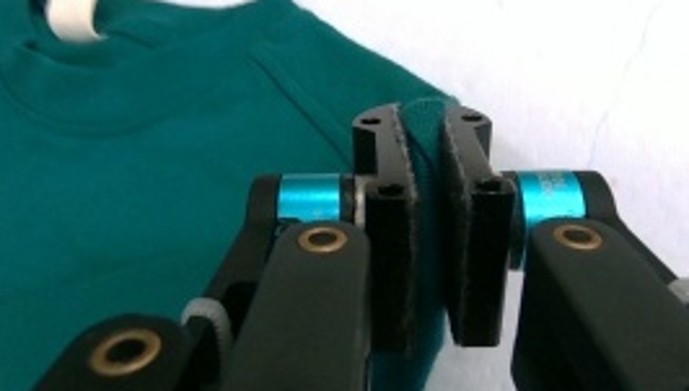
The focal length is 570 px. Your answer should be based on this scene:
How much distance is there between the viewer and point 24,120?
0.629 ft

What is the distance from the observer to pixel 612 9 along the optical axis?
0.536 ft

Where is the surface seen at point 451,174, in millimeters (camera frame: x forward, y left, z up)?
(99, -19, 4)

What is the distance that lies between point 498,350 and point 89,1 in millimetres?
177

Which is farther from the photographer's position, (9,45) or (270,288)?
(9,45)

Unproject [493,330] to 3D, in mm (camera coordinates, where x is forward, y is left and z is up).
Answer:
(96, -26, -23)

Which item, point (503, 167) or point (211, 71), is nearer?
point (503, 167)

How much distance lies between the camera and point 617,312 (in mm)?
61

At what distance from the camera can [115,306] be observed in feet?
0.539

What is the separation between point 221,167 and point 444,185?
0.086 m

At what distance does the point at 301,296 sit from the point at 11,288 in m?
0.144

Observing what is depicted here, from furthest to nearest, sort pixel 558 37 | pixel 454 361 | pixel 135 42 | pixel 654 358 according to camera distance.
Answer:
pixel 135 42, pixel 558 37, pixel 454 361, pixel 654 358

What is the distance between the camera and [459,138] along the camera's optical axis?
103 millimetres

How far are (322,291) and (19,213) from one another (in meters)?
0.152

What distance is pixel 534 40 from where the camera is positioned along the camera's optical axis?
0.165 metres

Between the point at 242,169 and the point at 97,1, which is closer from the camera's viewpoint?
the point at 242,169

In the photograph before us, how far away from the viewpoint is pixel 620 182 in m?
0.143

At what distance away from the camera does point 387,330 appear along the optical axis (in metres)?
0.093

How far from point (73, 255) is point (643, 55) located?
17.7 cm

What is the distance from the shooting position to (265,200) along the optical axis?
9.6 cm

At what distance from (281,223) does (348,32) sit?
0.349 feet

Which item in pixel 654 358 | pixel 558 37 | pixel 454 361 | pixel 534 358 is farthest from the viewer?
pixel 558 37

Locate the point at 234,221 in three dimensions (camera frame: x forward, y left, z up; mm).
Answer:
(165, 32, -7)
